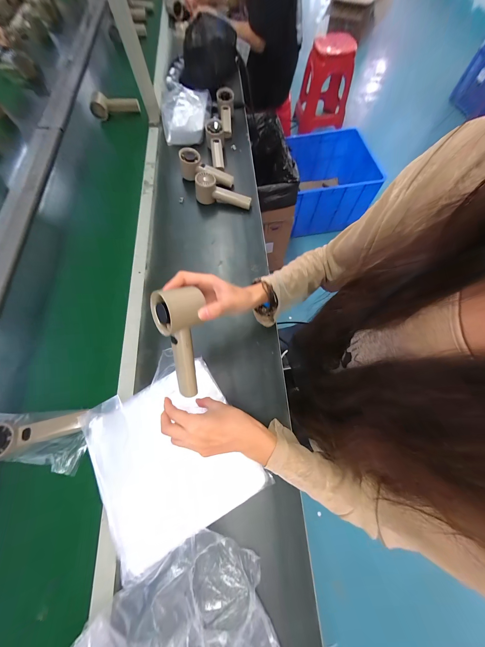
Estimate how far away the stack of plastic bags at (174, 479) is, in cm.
37.7
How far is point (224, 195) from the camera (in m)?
0.570
